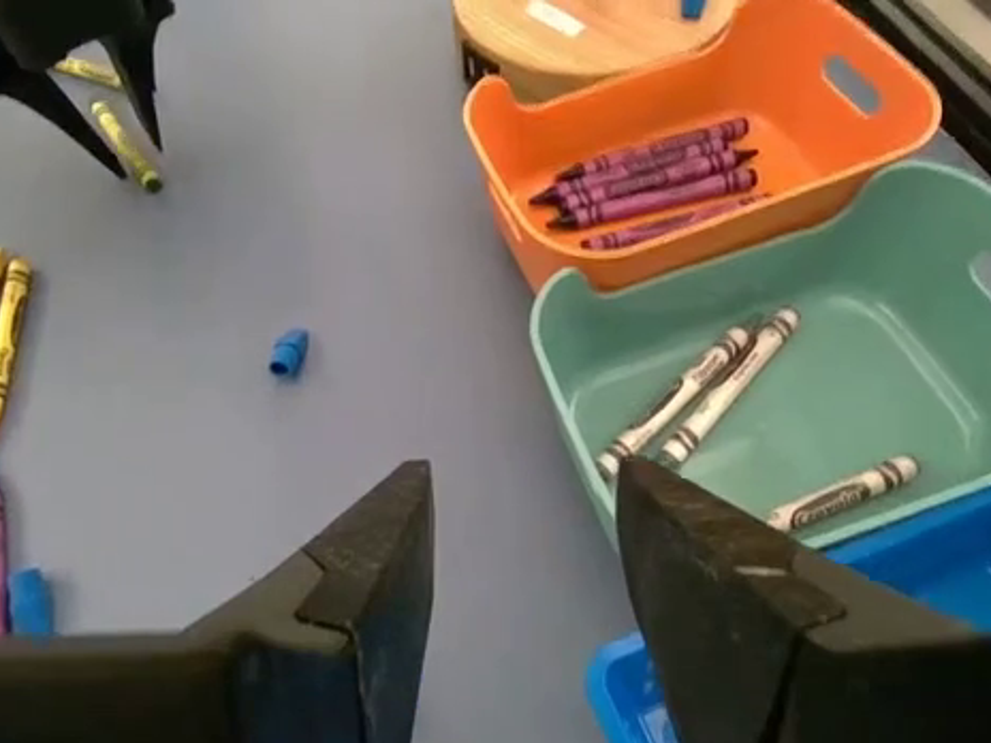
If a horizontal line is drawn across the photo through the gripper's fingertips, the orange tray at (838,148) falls above it.
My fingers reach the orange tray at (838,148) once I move 146 mm to the right, 45 mm up and 203 mm forward.
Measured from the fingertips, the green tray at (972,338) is 207 mm away.
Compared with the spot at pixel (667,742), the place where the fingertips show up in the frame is higher.
